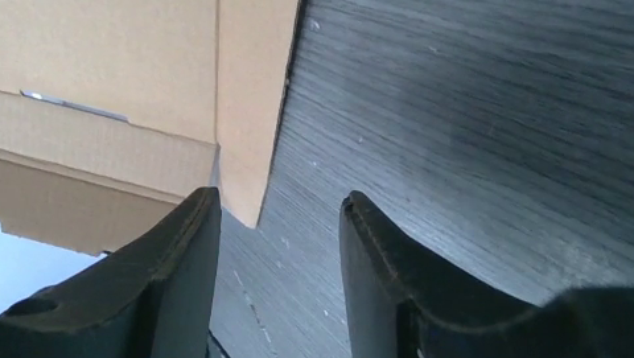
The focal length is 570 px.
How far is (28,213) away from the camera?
0.27 meters

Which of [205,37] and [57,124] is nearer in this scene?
[205,37]

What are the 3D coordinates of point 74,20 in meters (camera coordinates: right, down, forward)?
(-0.091, -0.059, 0.204)

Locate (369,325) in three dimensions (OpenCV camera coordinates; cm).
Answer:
(0.8, 2.4, 9.7)

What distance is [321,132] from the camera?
184 mm

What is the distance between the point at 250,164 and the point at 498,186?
129 mm

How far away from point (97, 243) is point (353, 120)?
16.2cm

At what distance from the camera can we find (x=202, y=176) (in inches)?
10.37

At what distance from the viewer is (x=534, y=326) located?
0.04m

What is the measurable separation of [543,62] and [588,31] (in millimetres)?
11

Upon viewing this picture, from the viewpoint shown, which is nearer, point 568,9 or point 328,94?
point 568,9

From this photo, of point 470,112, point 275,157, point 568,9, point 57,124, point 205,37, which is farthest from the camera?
point 57,124

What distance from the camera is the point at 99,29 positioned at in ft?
0.68

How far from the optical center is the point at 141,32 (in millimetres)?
202

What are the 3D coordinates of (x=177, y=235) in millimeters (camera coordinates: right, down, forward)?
(-26, 10, 106)

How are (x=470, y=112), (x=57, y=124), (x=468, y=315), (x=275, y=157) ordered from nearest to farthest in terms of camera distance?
(x=468, y=315) → (x=470, y=112) → (x=275, y=157) → (x=57, y=124)

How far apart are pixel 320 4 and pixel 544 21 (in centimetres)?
6.9

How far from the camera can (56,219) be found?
0.884ft

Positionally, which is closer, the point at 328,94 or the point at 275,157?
the point at 328,94

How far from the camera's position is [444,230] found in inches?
6.06

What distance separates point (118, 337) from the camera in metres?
0.06

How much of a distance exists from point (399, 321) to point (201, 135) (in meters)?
0.19

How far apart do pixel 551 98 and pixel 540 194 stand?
0.074ft
